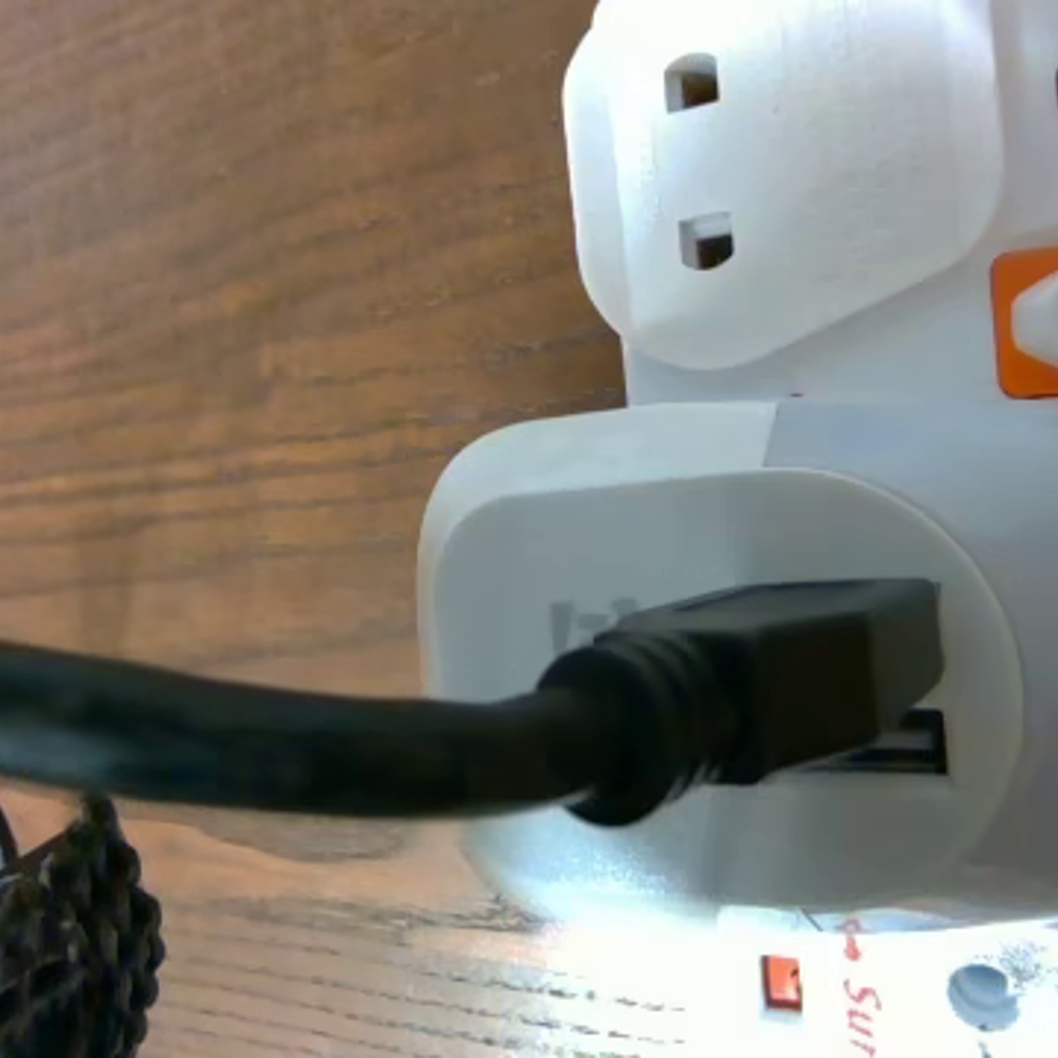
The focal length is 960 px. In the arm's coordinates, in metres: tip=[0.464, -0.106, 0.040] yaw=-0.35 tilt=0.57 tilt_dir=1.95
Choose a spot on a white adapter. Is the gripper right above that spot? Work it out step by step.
White adapter: pixel (903, 201)
Spot straight below the gripper: (582, 874)
Offset right in the image ≈ 0.028 m
Offset up in the image ≈ 0.068 m
Image right, in the arm's axes = (cos(yaw), sin(yaw)) = (cos(-0.35), sin(-0.35)) = (0.939, -0.343)
Image up, in the arm's axes = (-sin(yaw), cos(yaw)) = (0.343, 0.939)
Move = offset right × image right + offset up × image up = 0.028 × (0.939, -0.343) + 0.068 × (0.343, 0.939) = (0.050, 0.054) m
Target = tip + move = (0.464, -0.106) + (0.050, 0.054) = (0.514, -0.052) m
Length of the move = √(0.050² + 0.054²) = 0.074 m
Lined up (within 0.02 m)? 0.074 ≥ 0.02, so no
